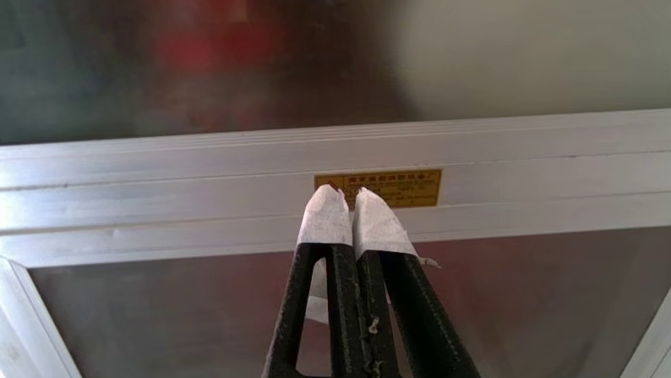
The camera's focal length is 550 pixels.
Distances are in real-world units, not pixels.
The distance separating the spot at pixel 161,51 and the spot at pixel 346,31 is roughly 114 millimetres.
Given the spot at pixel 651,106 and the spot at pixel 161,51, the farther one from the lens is the spot at pixel 651,106.
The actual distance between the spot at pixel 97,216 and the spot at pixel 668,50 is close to 400 millimetres.
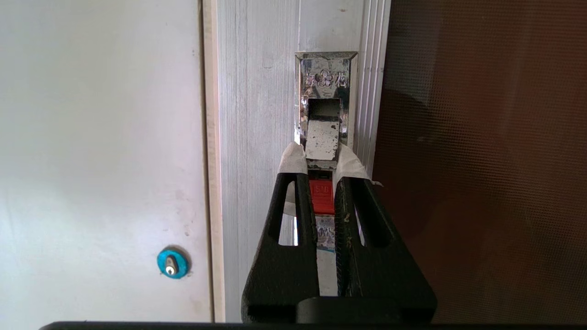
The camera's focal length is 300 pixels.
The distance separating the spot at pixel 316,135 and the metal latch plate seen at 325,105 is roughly 15 millimetres.
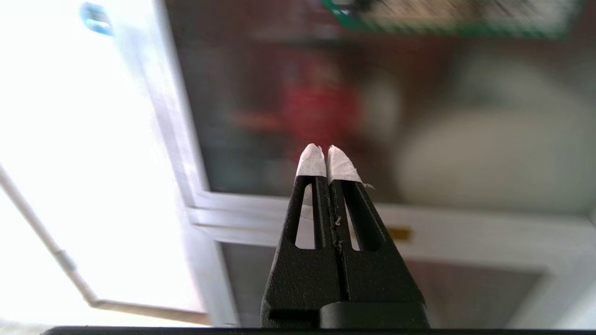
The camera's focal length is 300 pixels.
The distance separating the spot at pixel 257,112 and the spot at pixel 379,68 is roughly 163 millimetres.
